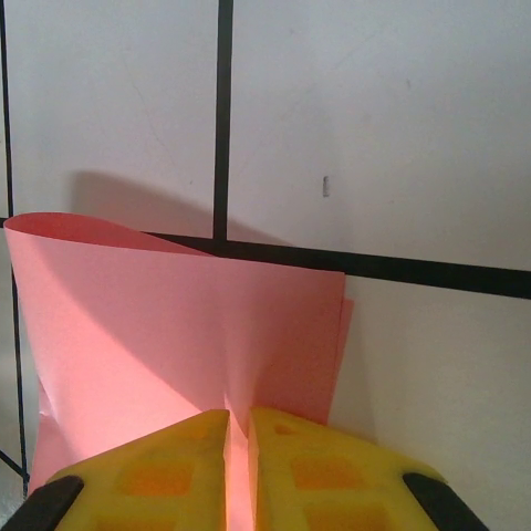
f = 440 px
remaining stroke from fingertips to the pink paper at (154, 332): 1.9 centimetres
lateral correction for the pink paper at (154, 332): left
